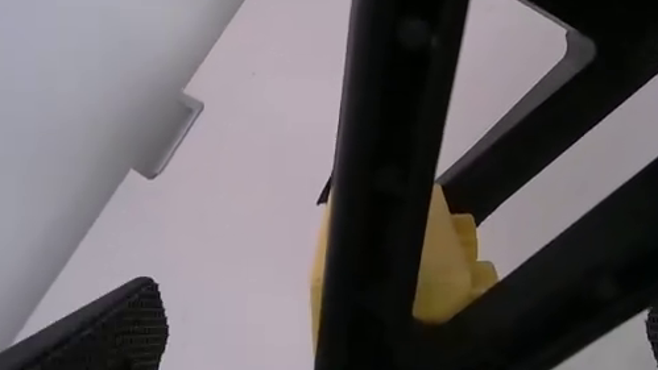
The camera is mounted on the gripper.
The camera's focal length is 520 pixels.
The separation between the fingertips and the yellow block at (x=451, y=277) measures 0.034 m.
